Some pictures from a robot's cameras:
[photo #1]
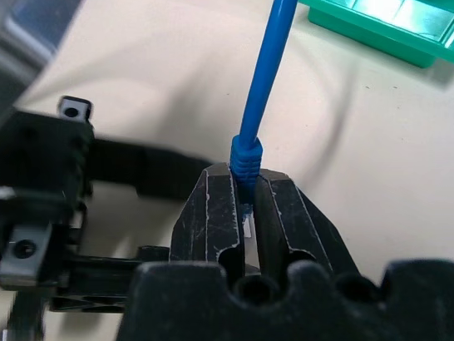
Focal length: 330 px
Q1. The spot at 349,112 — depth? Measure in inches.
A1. about 8.1 inches

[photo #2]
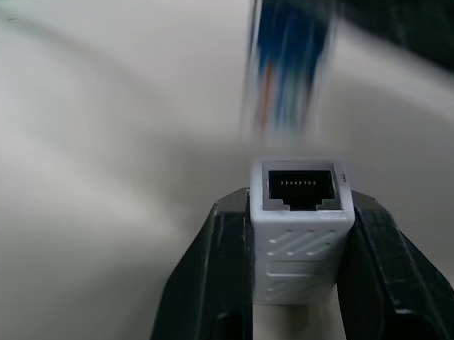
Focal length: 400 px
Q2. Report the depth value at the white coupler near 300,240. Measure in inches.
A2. about 3.1 inches

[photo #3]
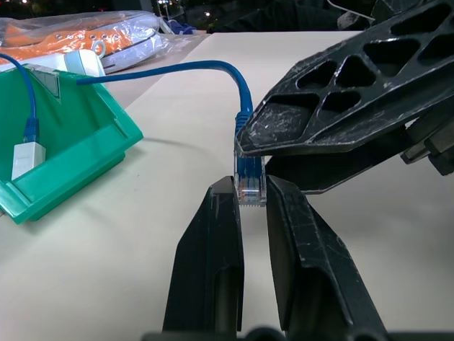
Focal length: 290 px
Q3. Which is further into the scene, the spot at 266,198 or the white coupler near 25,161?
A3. the white coupler near 25,161

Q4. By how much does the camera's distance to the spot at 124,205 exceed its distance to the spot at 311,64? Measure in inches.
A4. about 5.6 inches

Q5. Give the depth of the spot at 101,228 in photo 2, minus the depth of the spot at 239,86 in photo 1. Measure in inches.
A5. -4.1 inches

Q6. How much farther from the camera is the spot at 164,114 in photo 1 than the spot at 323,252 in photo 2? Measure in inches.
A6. 4.2 inches

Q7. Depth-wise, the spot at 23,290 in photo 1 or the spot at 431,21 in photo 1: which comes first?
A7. the spot at 23,290 in photo 1

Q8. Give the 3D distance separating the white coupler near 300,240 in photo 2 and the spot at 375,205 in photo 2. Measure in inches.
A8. about 0.7 inches

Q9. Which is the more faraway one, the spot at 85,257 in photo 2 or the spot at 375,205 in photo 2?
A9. the spot at 85,257 in photo 2

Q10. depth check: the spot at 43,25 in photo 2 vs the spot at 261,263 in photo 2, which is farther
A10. the spot at 43,25 in photo 2

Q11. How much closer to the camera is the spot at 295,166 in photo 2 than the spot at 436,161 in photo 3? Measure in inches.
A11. 0.8 inches

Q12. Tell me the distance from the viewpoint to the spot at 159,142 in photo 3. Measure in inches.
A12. about 11.4 inches

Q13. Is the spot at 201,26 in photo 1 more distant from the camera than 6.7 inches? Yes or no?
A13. yes

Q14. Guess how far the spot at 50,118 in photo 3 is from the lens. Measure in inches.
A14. about 11.6 inches

